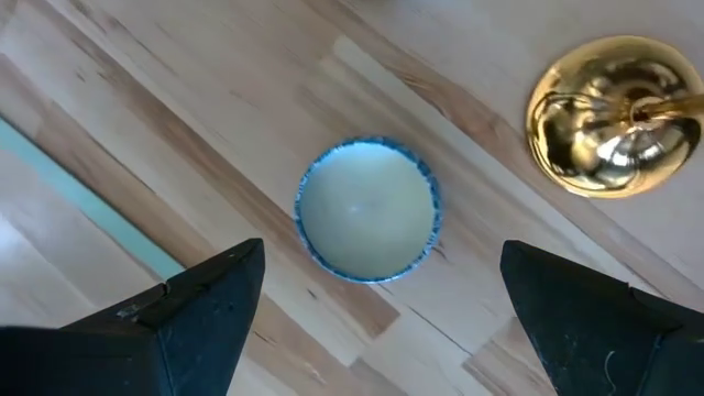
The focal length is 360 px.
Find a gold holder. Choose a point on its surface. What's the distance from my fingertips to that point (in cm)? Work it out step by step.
Where the fingertips would meet: at (387, 263), depth ~ 11.0 cm
Gold holder: at (614, 121), depth ~ 13.7 cm
Ahead = object depth - fingertip depth = 13.7 - 11.0 = 2.7 cm
Right of the fingertips ~ 9.1 cm
Down from the fingertips ~ -5.0 cm
Total distance = sqrt(ahead**2 + right**2 + down**2) = sqrt(2.7**2 + 9.1**2 + (-5.0)**2) = 10.7 cm
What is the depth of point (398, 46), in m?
0.164
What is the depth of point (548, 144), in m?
0.151
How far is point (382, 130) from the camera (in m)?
0.171
